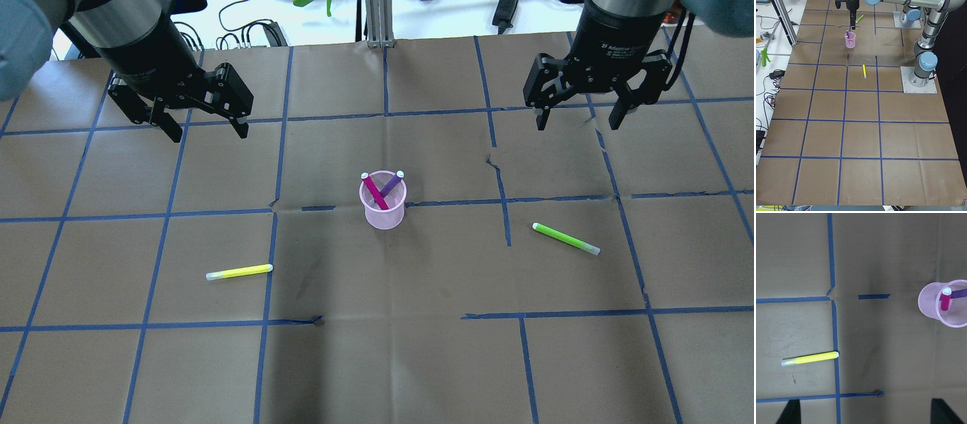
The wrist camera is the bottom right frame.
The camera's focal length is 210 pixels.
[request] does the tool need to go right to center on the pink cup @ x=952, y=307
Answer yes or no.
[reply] yes
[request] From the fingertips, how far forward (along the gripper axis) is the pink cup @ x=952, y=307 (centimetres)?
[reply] Estimated 33.4cm.
